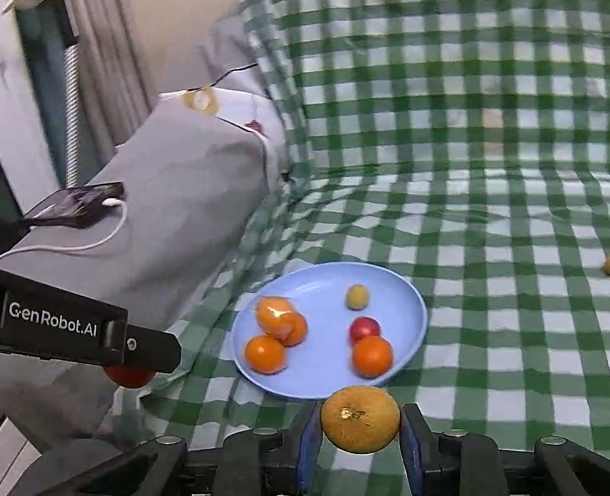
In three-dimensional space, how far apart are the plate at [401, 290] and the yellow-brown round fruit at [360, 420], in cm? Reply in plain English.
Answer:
The segment joining the plate at [401, 290] and the yellow-brown round fruit at [360, 420] has a length of 33.5 cm.
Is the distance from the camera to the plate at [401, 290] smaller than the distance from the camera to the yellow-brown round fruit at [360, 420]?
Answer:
No.
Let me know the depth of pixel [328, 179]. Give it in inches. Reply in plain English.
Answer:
Pixel [328, 179] appears at a camera distance of 29.9 in.
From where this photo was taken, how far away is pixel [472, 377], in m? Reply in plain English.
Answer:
Relative to the camera, pixel [472, 377] sits at a depth of 0.349 m.
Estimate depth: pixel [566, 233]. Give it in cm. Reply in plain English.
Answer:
The camera is separated from pixel [566, 233] by 49.4 cm.
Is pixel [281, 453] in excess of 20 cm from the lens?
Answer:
No.
